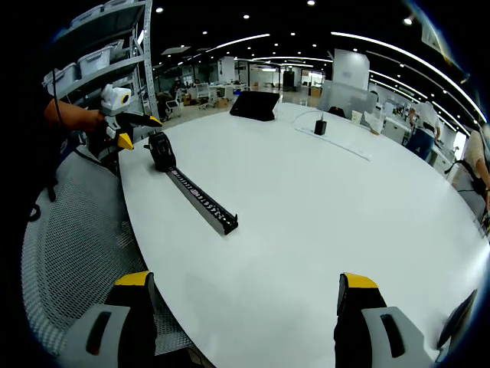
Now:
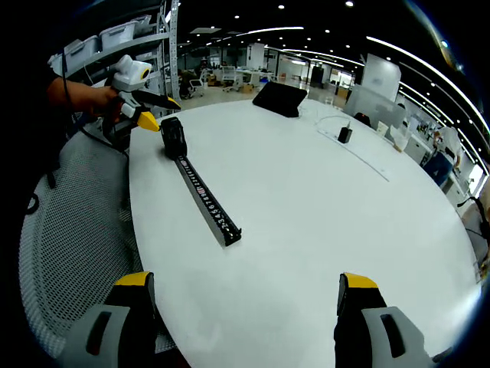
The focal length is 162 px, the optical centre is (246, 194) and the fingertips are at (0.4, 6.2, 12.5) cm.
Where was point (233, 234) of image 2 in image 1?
[230, 222]
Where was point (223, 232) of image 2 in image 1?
[221, 222]
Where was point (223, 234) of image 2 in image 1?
[221, 223]
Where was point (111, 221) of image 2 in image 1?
[110, 230]
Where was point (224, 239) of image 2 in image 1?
[223, 228]
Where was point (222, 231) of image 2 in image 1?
[220, 222]
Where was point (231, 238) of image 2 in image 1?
[229, 226]
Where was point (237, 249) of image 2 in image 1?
[236, 237]
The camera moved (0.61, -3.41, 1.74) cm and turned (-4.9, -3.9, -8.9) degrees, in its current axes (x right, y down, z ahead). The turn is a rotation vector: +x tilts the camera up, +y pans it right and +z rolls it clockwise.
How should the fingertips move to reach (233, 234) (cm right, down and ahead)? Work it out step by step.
Same point in image 1: (230, 222)
Lens distortion: small
Corrected for the turn = (230, 222) rotated by (4.9, 3.9, 8.9) degrees = (238, 206)
Disparity in y = 206 - 234 = -28 px
Pixels from centre = 206 - 194 = 12 px
Depth = (focal length * move down - pixels from centre * move ahead) / disparity = (162 * (-3.41) - 12 * 1.74) / (-28) = (-552.42 - 20.88) / (-28) = -573.3 / (-28) = 20.5 cm
Right of the camera = (x - centre x) * depth / focal length = (233 - 246) * 20.5 / 162 = -1.6 cm
Down from the camera = (y - centre y) * depth / focal length = (234 - 194) * 20.5 / 162 = 5.1 cm
From the fingertips = (right, down, depth) - fingertips = (-1.6, 5.1, 20.5) - (0.4, 6.2, 12.5) = (-2.0, -1.1, 8.0) cm
Would closing now pinch that exact spot? no
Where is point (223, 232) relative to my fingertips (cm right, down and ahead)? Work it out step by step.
Same point in image 1: (221, 222)
Lens distortion: small
Corrected for the turn = (221, 222) rotated by (4.9, 3.9, 8.9) degrees = (229, 205)
Disparity in y = 205 - 232 = -27 px
Pixels from centre = 205 - 194 = 11 px
Depth = (focal length * move down - pixels from centre * move ahead) / disparity = (162 * (-3.41) - 11 * 1.74) / (-27) = (-552.42 - 19.14) / (-27) = -571.56 / (-27) = 21.2 cm
Right of the camera: about -3.0 cm
Down from the camera: about 5.1 cm
From the fingertips = (right, down, depth) - fingertips = (-3.0, 5.1, 21.2) - (0.4, 6.2, 12.5) = (-3.4, -1.1, 8.7) cm
Would closing now pinch that exact spot? no
